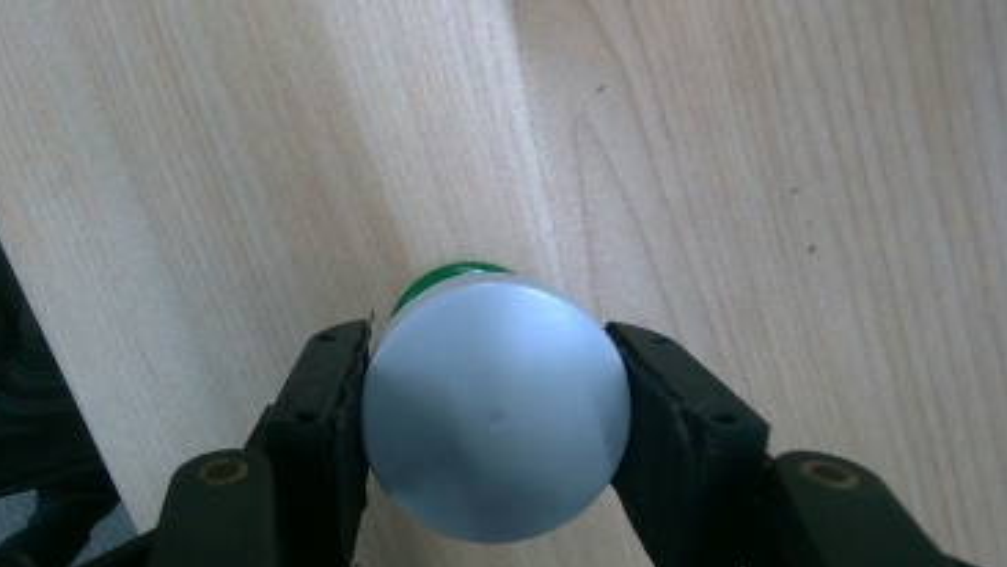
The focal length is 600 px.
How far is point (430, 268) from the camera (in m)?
0.137
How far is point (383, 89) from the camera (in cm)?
13.0
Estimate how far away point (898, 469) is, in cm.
14.6
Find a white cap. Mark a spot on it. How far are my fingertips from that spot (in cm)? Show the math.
Where the fingertips would meet: at (481, 364), depth ~ 11.2 cm
White cap: at (496, 383), depth ~ 8.1 cm
Ahead = object depth - fingertip depth = 8.1 - 11.2 = -3.1 cm
Right of the fingertips ~ 0.0 cm
Down from the fingertips ~ 0.1 cm
Total distance = sqrt(ahead**2 + right**2 + down**2) = sqrt((-3.1)**2 + 0.0**2 + 0.1**2) = 3.1 cm
